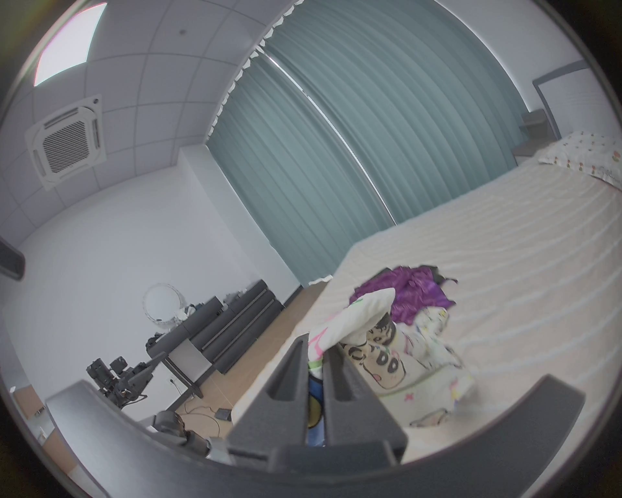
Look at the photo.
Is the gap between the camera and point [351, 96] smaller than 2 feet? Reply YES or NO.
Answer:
NO
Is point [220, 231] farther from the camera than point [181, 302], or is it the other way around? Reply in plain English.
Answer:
Looks like point [220, 231].
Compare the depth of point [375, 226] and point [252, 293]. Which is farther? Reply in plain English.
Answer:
Point [252, 293], I'd say.
